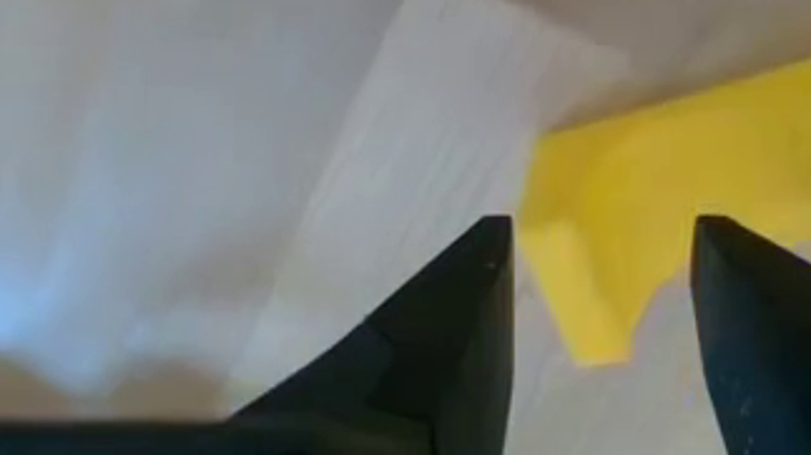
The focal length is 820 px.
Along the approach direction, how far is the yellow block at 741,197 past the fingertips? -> 0.03 m.
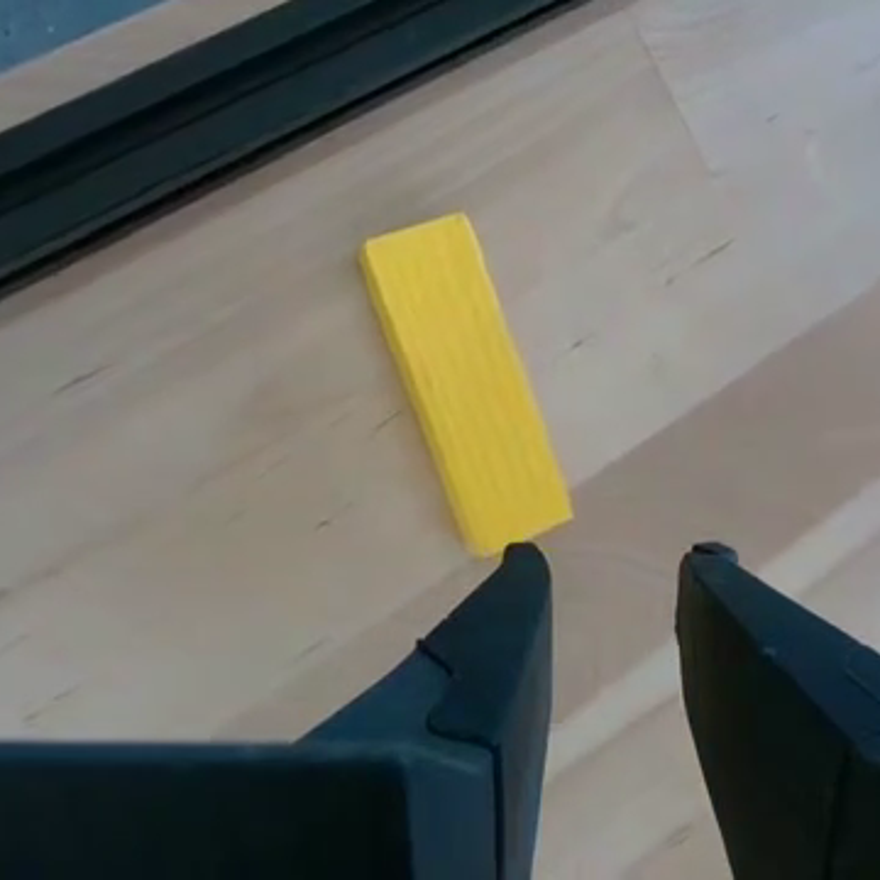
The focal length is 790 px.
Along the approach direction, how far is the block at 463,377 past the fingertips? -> 0.07 m.
